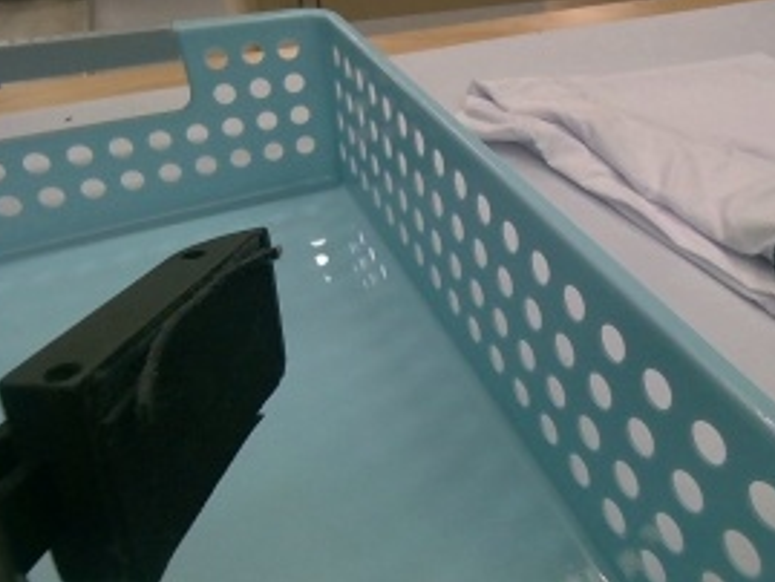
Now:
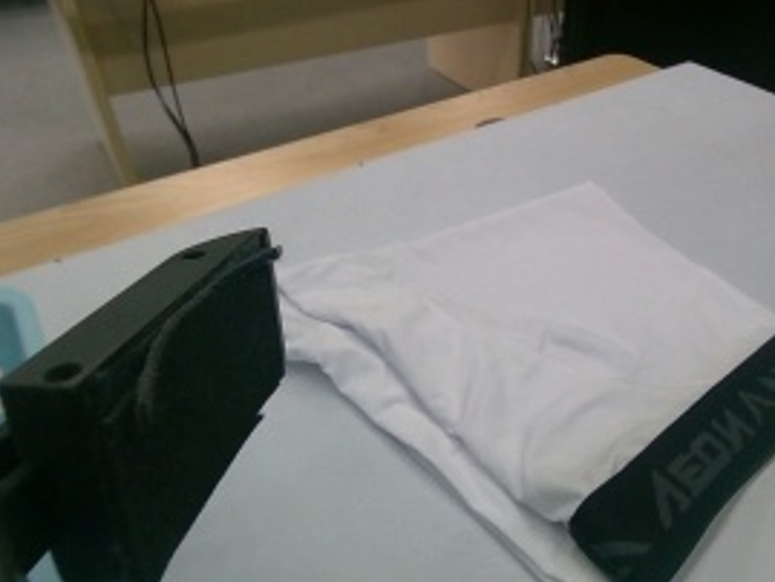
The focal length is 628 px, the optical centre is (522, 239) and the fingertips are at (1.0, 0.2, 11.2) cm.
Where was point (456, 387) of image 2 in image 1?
[655, 168]
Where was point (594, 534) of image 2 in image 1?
out of view
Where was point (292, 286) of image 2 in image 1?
[498, 93]
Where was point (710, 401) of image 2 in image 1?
out of view
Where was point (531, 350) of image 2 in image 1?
[720, 153]
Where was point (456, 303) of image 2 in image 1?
[646, 119]
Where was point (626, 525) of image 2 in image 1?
out of view
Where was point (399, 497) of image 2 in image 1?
[611, 233]
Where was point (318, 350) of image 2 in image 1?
[530, 130]
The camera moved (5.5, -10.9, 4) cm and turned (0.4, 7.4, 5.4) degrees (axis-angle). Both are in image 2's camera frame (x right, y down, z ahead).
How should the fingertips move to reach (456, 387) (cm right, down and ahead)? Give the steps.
Same point in image 1: (655, 168)
Lens distortion: small
Corrected for the turn = (655, 168) rotated by (-0.4, -7.4, -5.4) degrees = (565, 165)
Shift in y = 165 − 387 = -222 px
Pixels from centre = 165 − 239 = -74 px
Depth = (focal length × move down − pixels from centre × move ahead) ÷ shift = (628 × (-10.9) − (-74) × 4) ÷ (-222) = (-6845.2 − (-296)) ÷ (-222) = -6549.2 ÷ (-222) = 29.5 cm
Right of the camera = (x − centre x) × depth ÷ focal length = (456 − 522) × 29.5 ÷ 628 = -3.1 cm
Down from the camera = (y − centre y) × depth ÷ focal length = (387 − 239) × 29.5 ÷ 628 = 7.0 cm
From the fingertips = (right, down, depth) − fingertips = (-3.1, 7.0, 29.5) − (1.0, 0.2, 11.2) = (-4.1, 6.8, 18.3) cm
Is that point where the fingertips would close? no
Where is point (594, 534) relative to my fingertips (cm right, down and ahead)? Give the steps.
Same point in image 1: out of view, so can't triangulate
Depth by eye ≈ 22.6 cm
Right of the camera = (x − centre x) × depth ÷ focal length = (594 − 522) × 22.6 ÷ 628 = 2.6 cm
Down from the camera = (y − centre y) × depth ÷ focal length = (534 − 239) × 22.6 ÷ 628 = 10.6 cm
From the fingertips = (right, down, depth) − fingertips = (2.6, 10.6, 22.6) − (1.0, 0.2, 11.2) = (1.6, 10.4, 11.4) cm
Is that point where the fingertips would close? no
